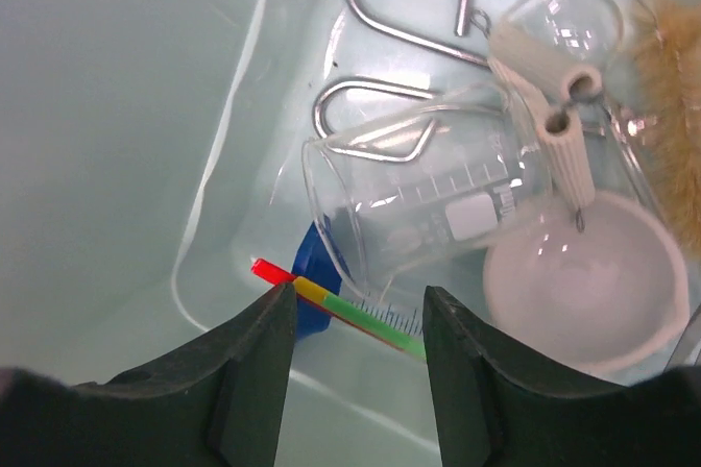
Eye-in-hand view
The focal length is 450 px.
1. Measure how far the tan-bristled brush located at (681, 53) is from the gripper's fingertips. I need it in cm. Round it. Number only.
14
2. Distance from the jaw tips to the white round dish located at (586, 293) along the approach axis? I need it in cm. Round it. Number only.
2
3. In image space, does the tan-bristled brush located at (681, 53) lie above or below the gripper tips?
above
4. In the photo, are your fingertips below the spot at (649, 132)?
yes
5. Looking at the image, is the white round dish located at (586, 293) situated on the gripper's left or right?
right
